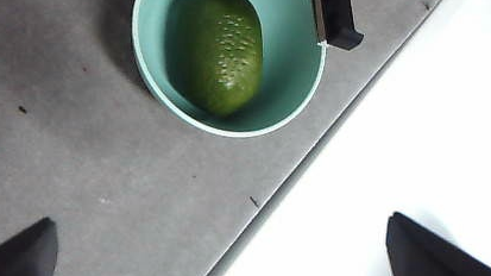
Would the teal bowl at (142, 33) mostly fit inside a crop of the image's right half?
No.

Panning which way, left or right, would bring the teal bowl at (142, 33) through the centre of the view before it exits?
Left.

